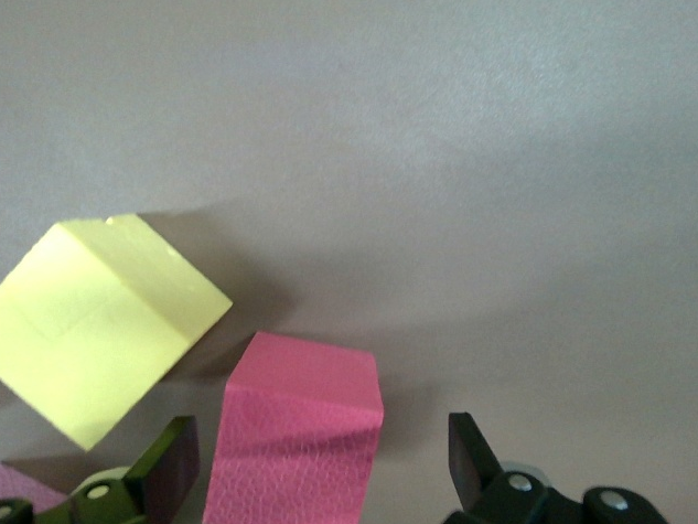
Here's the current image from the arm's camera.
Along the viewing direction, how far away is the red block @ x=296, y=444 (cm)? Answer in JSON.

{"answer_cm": 15.8}

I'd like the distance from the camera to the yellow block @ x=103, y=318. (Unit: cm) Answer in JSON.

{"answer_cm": 15.0}

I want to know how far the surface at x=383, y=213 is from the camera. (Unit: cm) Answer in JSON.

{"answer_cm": 20.2}

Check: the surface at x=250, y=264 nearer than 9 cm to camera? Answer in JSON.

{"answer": false}

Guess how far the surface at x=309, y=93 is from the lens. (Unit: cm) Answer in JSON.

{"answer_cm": 19.4}

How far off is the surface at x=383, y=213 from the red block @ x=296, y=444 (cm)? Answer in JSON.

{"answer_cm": 10.7}

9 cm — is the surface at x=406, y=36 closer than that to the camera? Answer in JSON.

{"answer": false}

